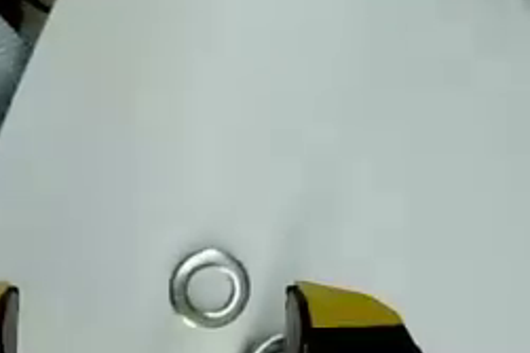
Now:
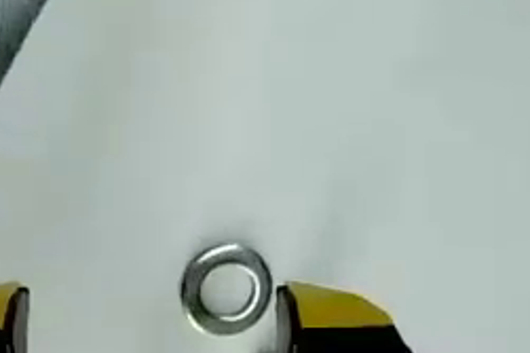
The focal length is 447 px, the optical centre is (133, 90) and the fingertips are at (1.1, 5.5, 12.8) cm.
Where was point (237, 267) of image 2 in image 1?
[217, 269]
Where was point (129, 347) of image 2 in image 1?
[130, 348]
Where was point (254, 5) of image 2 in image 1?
[207, 45]
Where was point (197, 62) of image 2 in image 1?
[162, 101]
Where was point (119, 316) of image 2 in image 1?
[118, 321]
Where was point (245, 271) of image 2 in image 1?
[225, 272]
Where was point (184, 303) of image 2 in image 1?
[174, 304]
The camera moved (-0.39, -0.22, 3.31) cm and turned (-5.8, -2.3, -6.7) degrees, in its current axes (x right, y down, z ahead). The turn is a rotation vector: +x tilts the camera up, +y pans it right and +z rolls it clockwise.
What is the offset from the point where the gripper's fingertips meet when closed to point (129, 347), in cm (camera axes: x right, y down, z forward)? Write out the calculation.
Match in image 1: (130, 348)
Lens distortion: too large to triangulate
Depth ≈ 15.1 cm
Right of the camera ≈ -0.1 cm
Down from the camera ≈ 9.9 cm
Offset = (right, down, depth) − fingertips = (-0.1, 9.9, 15.1) − (1.1, 5.5, 12.8) = (-1.2, 4.4, 2.3) cm
If I closed now, would that point be between the fingertips? no
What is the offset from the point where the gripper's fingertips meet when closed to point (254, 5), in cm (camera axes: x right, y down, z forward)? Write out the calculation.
Match in image 1: (207, 45)
Lens distortion: too large to triangulate
Depth ≈ 18.9 cm
Right of the camera ≈ 5.3 cm
Down from the camera ≈ -3.7 cm
Offset = (right, down, depth) − fingertips = (5.3, -3.7, 18.9) − (1.1, 5.5, 12.8) = (4.2, -9.2, 6.1) cm
If I closed now, would that point be between the fingertips? no
